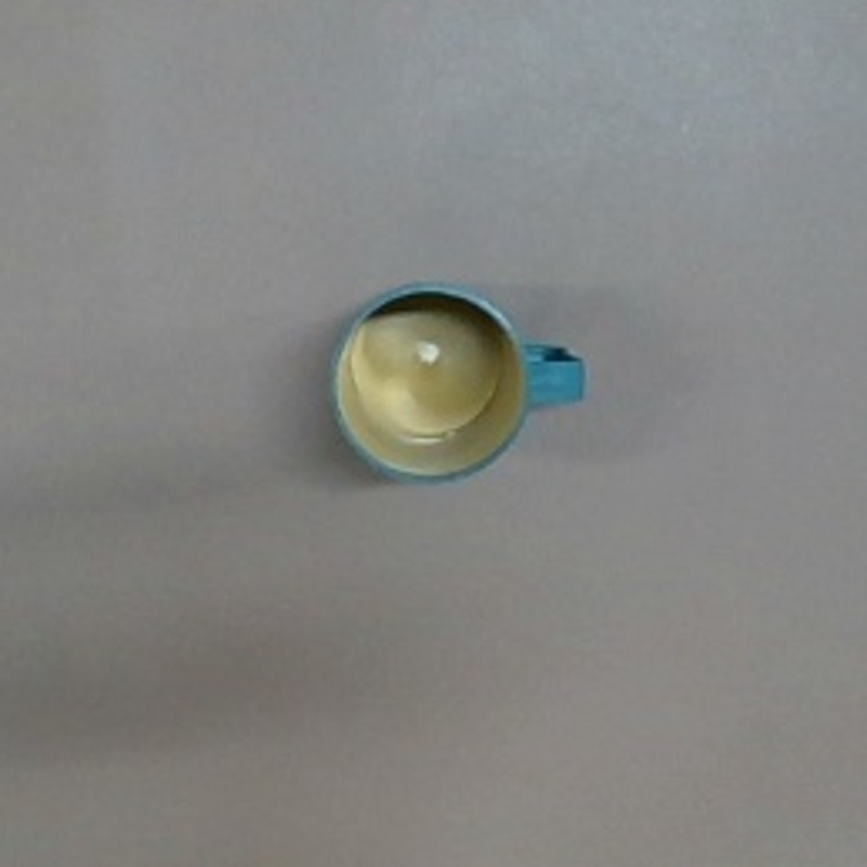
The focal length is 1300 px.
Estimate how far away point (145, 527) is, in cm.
64.2
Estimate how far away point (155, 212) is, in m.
0.612
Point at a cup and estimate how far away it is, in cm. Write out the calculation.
Pixel: (436, 383)
Endpoints: (349, 442), (511, 324)
Apparent size = √((511 - 349)² + (442 - 324)²) = 200 px
Physical size ≈ 9.3 cm
Distance = focal length · physical size / apparent size = 1300 · 9.3 / 200 = 60.5 cm
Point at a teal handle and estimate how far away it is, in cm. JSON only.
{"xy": [557, 369], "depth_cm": 60.0}
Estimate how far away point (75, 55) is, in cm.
59.8
